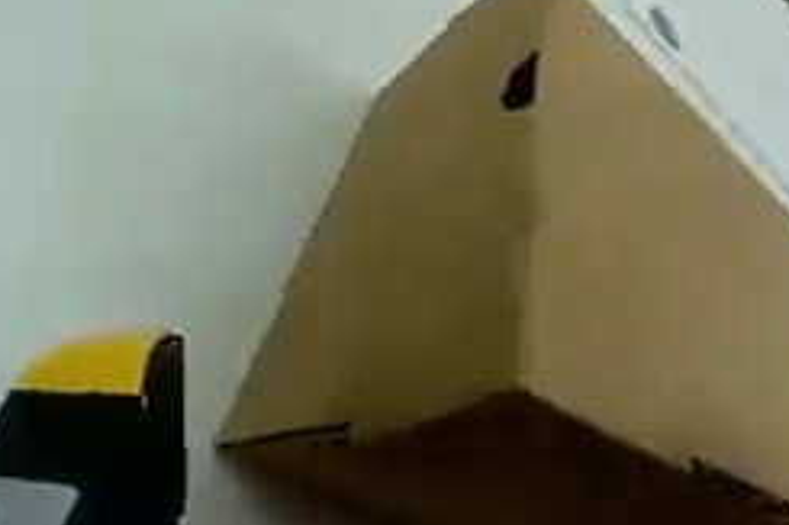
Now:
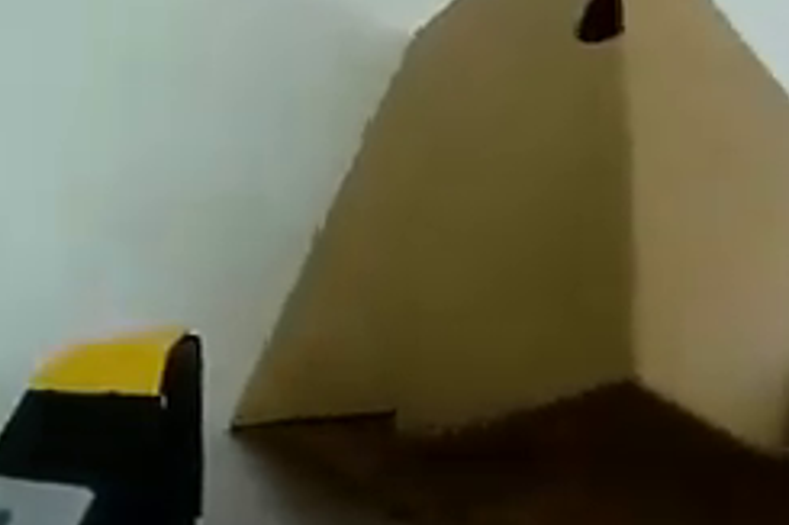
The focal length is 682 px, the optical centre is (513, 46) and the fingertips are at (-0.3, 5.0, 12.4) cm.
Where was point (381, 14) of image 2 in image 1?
[347, 72]
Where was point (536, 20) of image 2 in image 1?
[470, 88]
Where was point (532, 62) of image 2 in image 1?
[466, 127]
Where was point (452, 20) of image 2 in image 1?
[405, 84]
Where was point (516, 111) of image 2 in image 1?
[444, 169]
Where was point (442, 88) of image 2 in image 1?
[394, 149]
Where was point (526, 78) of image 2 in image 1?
[460, 143]
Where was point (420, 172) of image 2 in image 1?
[369, 220]
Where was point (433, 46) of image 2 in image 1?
[389, 108]
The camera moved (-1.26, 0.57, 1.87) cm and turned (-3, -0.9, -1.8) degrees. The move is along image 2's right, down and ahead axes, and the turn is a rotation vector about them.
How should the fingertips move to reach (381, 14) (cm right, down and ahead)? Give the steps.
Same point in image 1: (347, 72)
Lens distortion: too large to triangulate
Depth by eye ≈ 23.2 cm
Right of the camera = (x − centre x) × depth ÷ focal length = (381 − 513) × 23.2 ÷ 682 = -4.5 cm
Down from the camera = (y − centre y) × depth ÷ focal length = (14 − 46) × 23.2 ÷ 682 = -1.1 cm
From the fingertips = (right, down, depth) − fingertips = (-4.5, -1.1, 23.2) − (-0.3, 5.0, 12.4) = (-4.2, -6.1, 10.8) cm
Would closing now pinch that exact spot? no
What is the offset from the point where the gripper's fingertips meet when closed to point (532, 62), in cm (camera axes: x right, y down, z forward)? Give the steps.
Same point in image 1: (466, 127)
Lens distortion: small
Without the rotation = (466, 127) rotated by (3, 0.9, 1.8) degrees = (475, 90)
Shift in x = 475 − 532 = -57 px
Pixels from centre = 475 − 513 = -38 px
Depth = (focal length × move right − pixels from centre × move ahead) ÷ shift = (682 × (-1.26) − (-38) × 1.87) ÷ (-57) = (-859.32 − (-71.06)) ÷ (-57) = -788.26 ÷ (-57) = 13.8 cm
Right of the camera = (x − centre x) × depth ÷ focal length = (532 − 513) × 13.8 ÷ 682 = 0.4 cm
Down from the camera = (y − centre y) × depth ÷ focal length = (62 − 46) × 13.8 ÷ 682 = 0.3 cm
From the fingertips = (right, down, depth) − fingertips = (0.4, 0.3, 13.8) − (-0.3, 5.0, 12.4) = (0.7, -4.7, 1.4) cm
Would closing now pinch that exact spot? no
